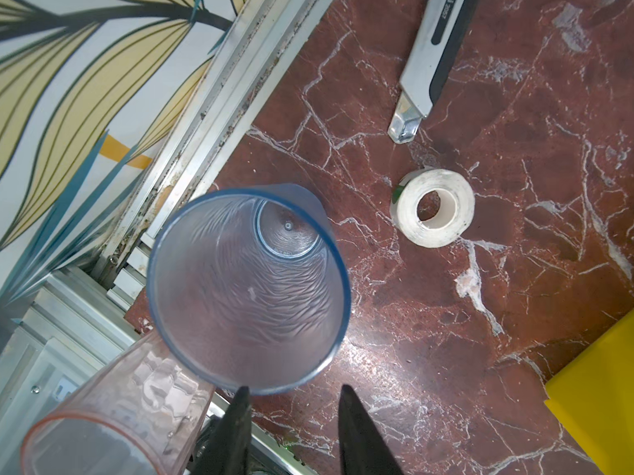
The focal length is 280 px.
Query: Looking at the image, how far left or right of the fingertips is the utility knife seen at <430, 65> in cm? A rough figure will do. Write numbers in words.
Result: right ten centimetres
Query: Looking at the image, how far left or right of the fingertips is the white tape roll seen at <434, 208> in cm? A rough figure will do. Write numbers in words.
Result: right twelve centimetres
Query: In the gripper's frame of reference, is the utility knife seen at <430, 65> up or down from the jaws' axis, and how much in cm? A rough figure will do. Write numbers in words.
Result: up ten centimetres
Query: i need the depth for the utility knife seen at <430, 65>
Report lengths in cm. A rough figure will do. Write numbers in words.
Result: nineteen centimetres
